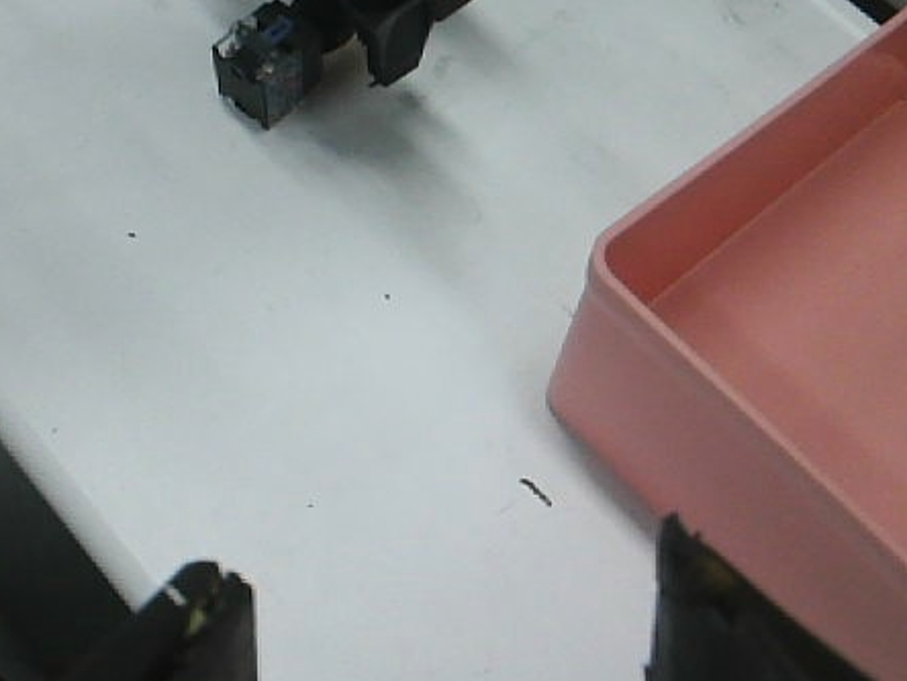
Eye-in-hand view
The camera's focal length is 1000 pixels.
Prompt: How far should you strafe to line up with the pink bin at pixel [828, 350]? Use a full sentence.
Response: The left/right displacement of the pink bin relative to the tool tip is 16.7 cm right.

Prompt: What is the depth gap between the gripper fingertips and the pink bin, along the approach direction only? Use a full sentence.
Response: Along the gripper's pointing direction, the pink bin lies ahead of the fingertips by 31.1 cm.

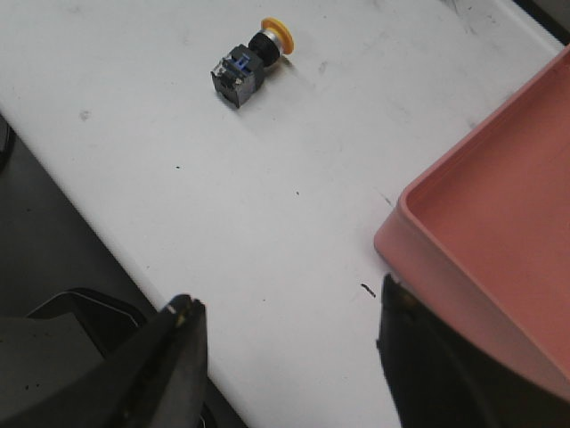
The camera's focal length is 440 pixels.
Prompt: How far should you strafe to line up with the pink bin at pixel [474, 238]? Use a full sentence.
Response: The left/right displacement of the pink bin relative to the tool tip is 16.0 cm right.

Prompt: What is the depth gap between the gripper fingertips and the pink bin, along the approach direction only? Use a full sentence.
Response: Along the gripper's pointing direction, the pink bin lies ahead of the fingertips by 24.9 cm.

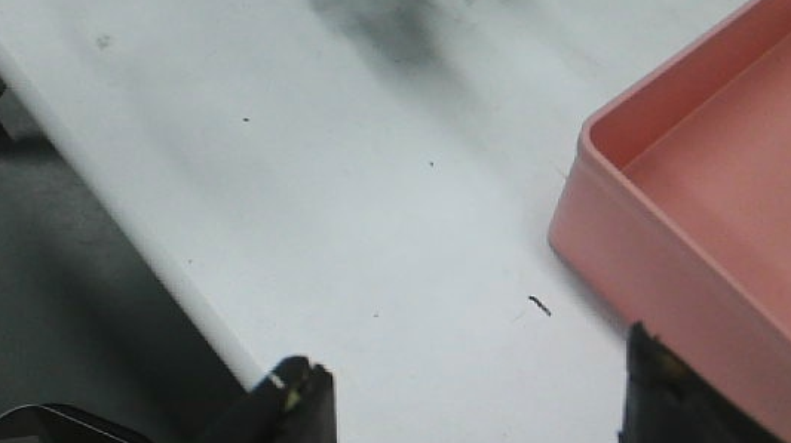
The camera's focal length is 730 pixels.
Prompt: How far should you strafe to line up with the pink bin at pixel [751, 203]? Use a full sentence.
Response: The left/right displacement of the pink bin relative to the tool tip is 16.7 cm right.

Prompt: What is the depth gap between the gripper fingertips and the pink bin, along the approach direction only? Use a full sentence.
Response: Along the gripper's pointing direction, the pink bin lies ahead of the fingertips by 31.1 cm.

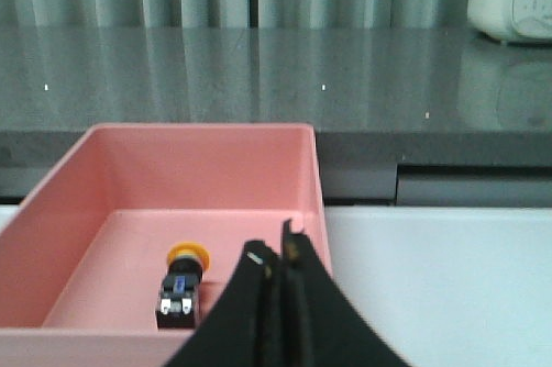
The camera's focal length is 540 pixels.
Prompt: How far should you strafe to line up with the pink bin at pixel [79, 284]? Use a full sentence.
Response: The left/right displacement of the pink bin relative to the tool tip is 17.5 cm left.

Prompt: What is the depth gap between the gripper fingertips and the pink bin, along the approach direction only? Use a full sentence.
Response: Along the gripper's pointing direction, the pink bin lies ahead of the fingertips by 31.1 cm.

